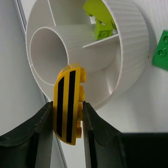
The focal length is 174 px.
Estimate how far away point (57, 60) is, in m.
0.224
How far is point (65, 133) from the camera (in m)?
0.136
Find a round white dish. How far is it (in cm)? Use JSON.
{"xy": [132, 37], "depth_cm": 16.3}
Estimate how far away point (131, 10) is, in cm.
17.7
